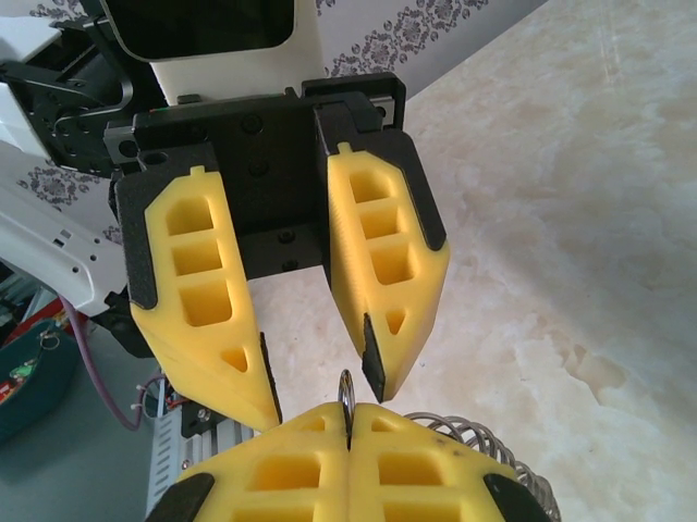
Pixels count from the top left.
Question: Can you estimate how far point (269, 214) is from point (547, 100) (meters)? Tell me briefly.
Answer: From point (547, 100) to point (269, 214) it is 0.470 m.

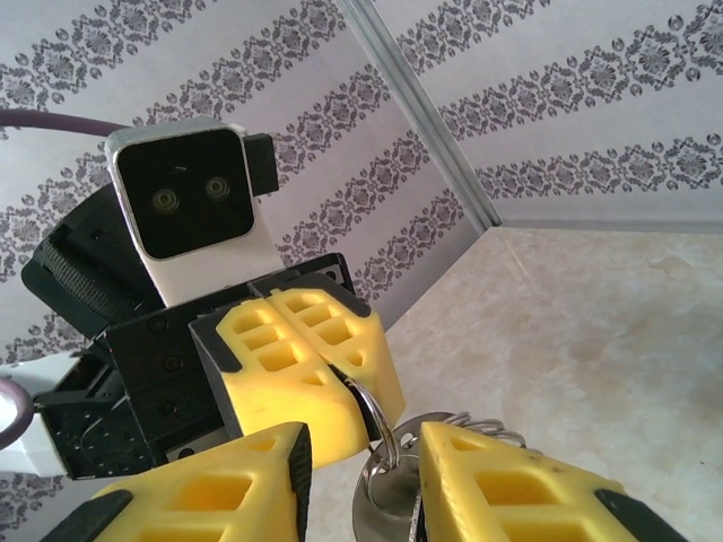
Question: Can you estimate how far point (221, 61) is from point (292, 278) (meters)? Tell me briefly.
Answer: From point (292, 278) to point (221, 61) it is 0.624 m.

